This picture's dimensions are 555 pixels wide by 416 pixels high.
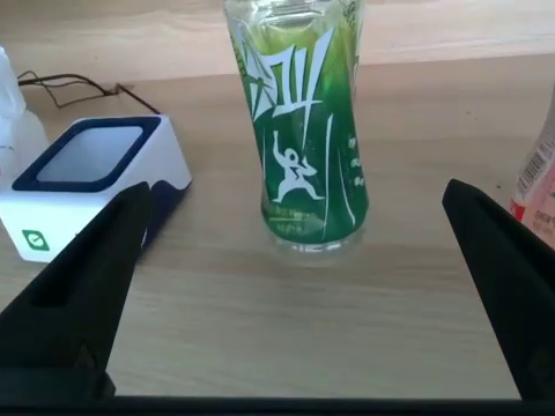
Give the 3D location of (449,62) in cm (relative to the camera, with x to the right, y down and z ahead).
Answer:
(20.1, -17.0, 44.2)

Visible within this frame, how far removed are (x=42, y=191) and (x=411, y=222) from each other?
237mm

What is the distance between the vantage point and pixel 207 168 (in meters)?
0.33

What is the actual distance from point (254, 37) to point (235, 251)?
0.422 feet

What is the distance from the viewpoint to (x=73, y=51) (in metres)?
0.60

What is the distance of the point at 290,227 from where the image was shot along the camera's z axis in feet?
0.72

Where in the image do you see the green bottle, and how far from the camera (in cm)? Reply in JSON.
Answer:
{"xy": [306, 127], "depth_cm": 18.6}

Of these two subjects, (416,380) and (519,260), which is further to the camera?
(416,380)

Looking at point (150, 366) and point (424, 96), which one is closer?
point (150, 366)

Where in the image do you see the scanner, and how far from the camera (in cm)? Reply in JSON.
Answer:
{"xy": [93, 188], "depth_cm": 23.6}

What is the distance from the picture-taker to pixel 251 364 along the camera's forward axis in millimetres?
177

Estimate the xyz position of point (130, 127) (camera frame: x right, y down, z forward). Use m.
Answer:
(-0.115, -0.063, 0.292)

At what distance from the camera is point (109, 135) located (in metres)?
0.29

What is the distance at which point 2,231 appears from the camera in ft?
0.98

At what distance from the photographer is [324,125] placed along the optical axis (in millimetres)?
187

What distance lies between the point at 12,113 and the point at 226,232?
29.6 centimetres

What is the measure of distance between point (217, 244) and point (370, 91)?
0.26m

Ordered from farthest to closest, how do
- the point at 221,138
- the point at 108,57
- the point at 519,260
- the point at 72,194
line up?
the point at 108,57
the point at 221,138
the point at 72,194
the point at 519,260

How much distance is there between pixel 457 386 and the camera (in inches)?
6.20
